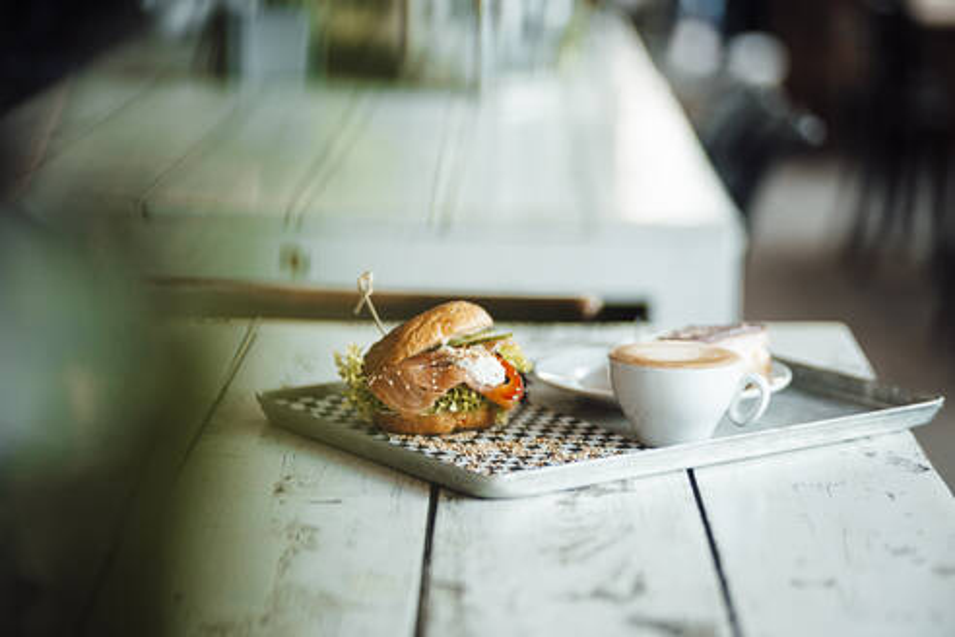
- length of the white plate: 0.21 metres
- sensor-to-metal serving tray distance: 1.35 metres
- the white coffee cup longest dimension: 0.11 metres
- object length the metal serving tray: 0.49 metres
